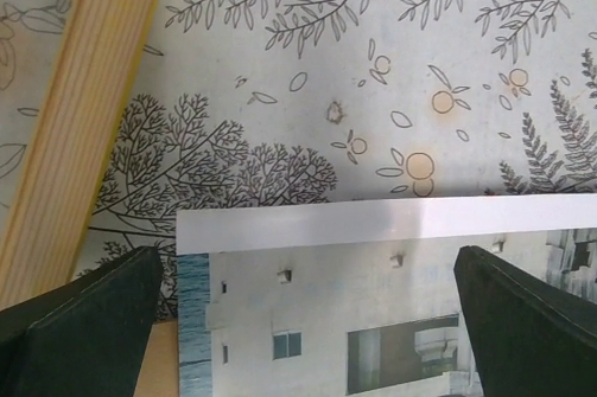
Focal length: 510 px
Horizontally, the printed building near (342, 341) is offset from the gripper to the right.
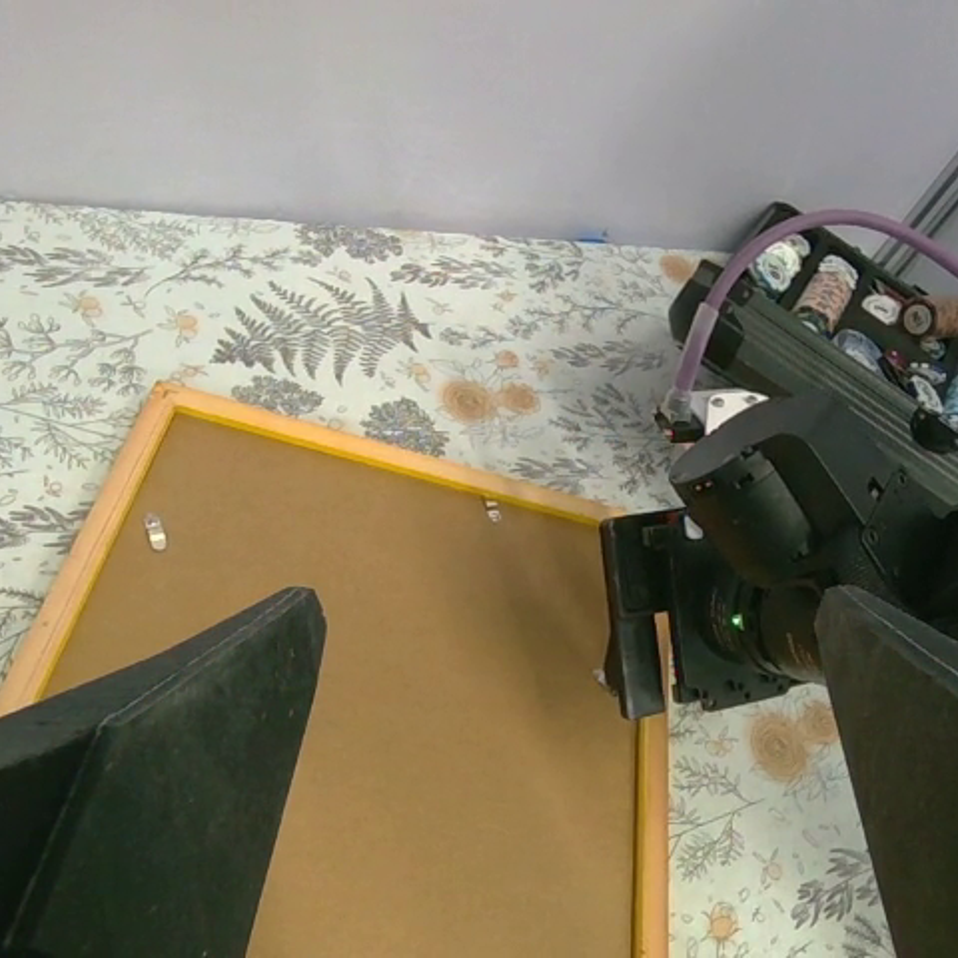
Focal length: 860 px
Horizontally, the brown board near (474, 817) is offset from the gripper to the left.
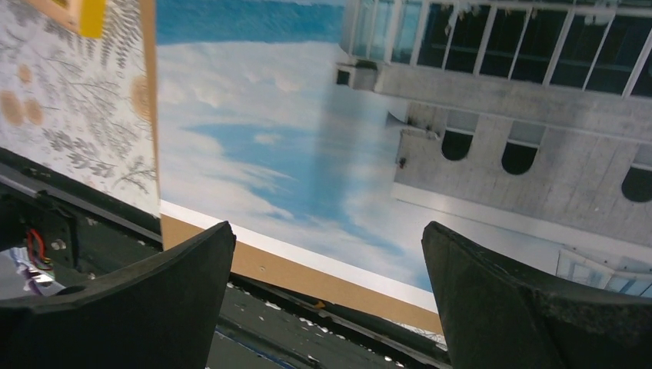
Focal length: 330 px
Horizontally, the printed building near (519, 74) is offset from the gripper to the right.
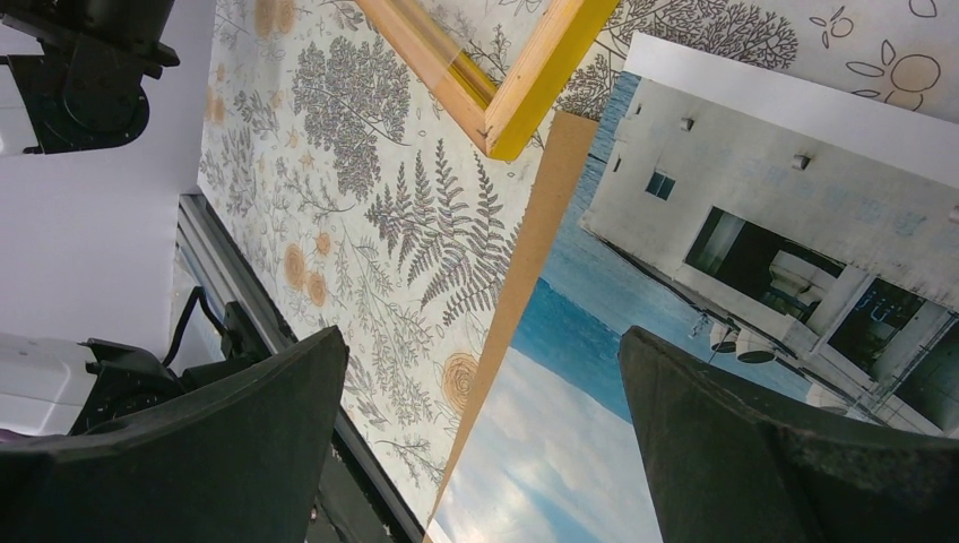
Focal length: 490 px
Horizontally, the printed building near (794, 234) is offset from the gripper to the right.
